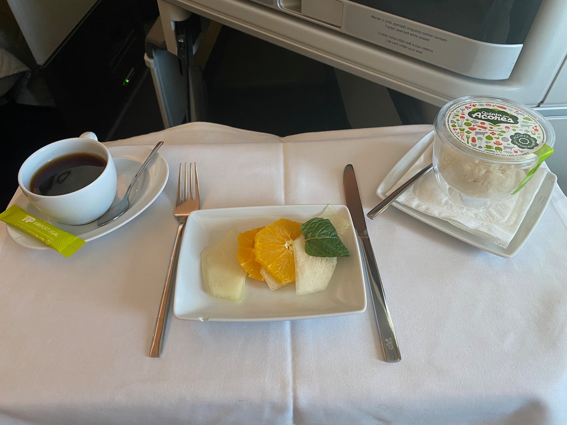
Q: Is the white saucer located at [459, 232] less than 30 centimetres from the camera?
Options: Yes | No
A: No
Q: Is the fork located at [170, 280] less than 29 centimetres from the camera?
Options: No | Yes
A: No
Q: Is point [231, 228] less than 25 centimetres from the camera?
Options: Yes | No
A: No
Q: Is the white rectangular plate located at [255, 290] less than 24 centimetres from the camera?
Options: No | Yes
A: No
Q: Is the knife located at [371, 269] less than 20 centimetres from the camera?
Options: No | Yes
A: No
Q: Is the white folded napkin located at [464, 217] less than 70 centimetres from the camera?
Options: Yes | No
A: Yes
